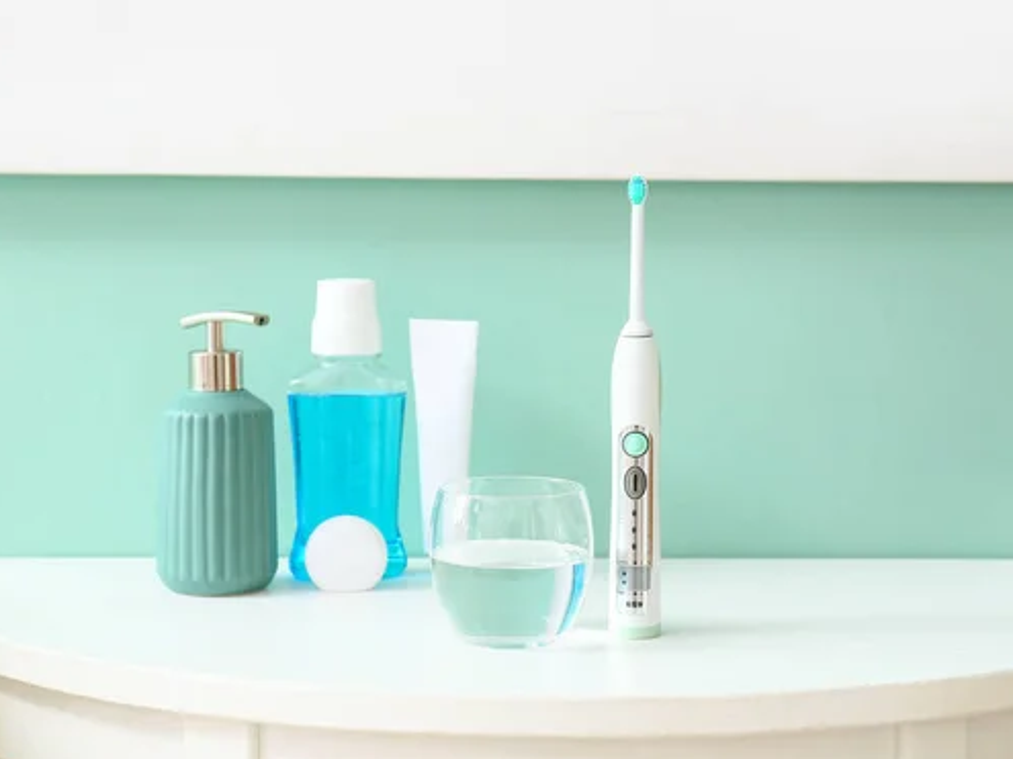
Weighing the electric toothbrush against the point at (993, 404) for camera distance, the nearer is the electric toothbrush.
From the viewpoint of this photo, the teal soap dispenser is 4.2 feet away.
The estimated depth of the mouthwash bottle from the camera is 4.4 feet.
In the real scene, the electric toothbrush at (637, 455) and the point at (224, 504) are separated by 0.8 feet, point to point.
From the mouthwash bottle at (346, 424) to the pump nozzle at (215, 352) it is 0.3 feet.
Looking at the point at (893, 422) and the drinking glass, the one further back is the point at (893, 422).
